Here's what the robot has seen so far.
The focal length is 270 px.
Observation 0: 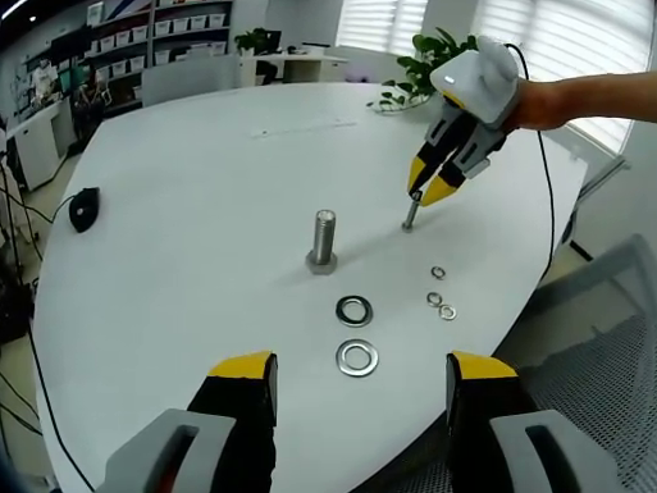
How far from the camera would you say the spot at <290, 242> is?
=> Looks like 12.5 inches.
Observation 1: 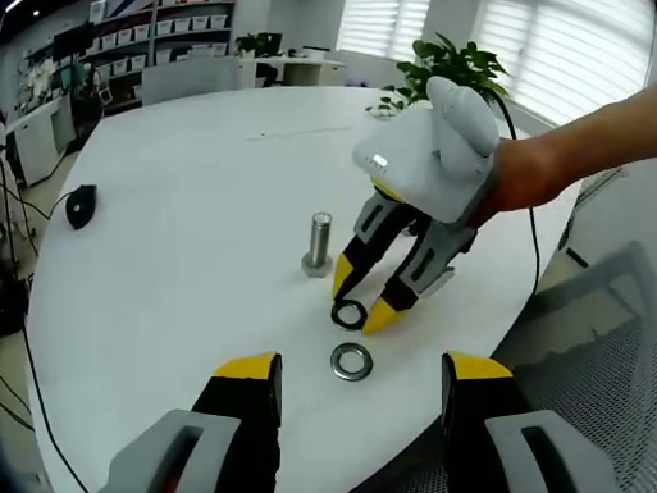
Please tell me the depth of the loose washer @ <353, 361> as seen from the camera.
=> Around 8.5 inches.
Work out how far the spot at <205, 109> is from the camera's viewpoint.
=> Roughly 28.4 inches.
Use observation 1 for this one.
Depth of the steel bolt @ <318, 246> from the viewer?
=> It's roughly 10.4 inches from the lens.
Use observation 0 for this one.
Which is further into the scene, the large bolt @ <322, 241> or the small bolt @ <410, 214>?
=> The small bolt is more distant.
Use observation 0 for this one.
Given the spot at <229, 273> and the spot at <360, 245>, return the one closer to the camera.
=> The spot at <229, 273> is nearer.
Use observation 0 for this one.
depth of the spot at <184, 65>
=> Close to 31.3 inches.
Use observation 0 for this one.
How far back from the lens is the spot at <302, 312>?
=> Around 9.8 inches.
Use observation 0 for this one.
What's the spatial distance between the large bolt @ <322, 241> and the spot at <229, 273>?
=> Just about 4.1 inches.
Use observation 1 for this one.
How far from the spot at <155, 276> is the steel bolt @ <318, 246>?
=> ~7.2 inches
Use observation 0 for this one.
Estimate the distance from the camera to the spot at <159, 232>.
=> About 12.1 inches.
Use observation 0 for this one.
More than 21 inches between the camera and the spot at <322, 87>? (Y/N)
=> Y
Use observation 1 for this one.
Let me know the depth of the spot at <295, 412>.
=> 7.0 inches from the camera.
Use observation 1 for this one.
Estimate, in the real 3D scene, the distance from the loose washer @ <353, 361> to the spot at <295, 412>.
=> Best guess: 2.6 inches.
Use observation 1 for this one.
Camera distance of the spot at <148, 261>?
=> Approximately 10.5 inches.
